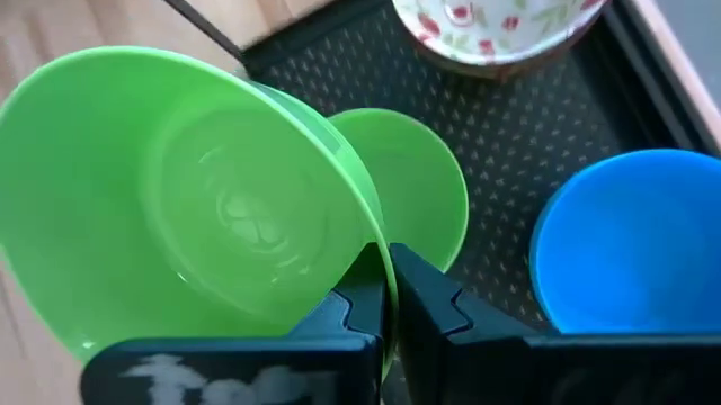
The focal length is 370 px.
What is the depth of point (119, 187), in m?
0.13
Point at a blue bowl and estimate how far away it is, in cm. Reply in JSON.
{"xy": [626, 240], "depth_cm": 22.6}
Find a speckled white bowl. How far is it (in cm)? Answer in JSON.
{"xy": [471, 23], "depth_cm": 22.6}
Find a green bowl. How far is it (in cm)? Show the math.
Position in the image: (411, 163)
Edges: (379, 110), (451, 263)
Size in the image = √((451 − 379)² + (263 − 110)²) = 169 px
True size ≈ 10.0 cm
Depth = focal length × true size ÷ size in the image = 370 × 10.0 ÷ 169 = 21.9 cm
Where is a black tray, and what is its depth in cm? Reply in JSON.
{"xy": [530, 127], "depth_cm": 25.5}
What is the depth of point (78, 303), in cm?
11.9
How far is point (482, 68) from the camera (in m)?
0.20
